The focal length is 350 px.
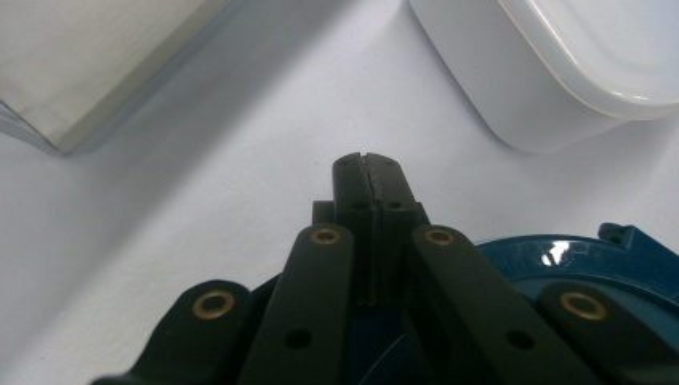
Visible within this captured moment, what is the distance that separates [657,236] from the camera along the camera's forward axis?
16.4 centimetres

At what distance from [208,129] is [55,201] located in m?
0.070

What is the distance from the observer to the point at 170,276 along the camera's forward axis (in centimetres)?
14.3

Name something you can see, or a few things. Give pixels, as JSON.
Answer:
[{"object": "blue lid", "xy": [559, 268]}]

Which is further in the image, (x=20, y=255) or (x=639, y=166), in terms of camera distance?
(x=639, y=166)

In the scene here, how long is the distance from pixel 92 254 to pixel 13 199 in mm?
41

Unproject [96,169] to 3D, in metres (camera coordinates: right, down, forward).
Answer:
(-0.106, -0.010, 0.150)

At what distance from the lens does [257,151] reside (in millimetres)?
157

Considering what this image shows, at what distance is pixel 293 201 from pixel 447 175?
2.84 inches

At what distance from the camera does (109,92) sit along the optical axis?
0.142 metres

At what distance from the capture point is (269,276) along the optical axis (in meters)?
0.147

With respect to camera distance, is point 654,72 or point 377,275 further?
point 654,72

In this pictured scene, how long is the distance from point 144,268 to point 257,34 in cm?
11.9

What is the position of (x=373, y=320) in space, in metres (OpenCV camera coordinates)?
(0.008, 0.030, 0.083)

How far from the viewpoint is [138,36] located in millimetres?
147

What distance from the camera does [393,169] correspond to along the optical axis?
10.6cm

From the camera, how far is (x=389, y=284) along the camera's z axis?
3.33 inches
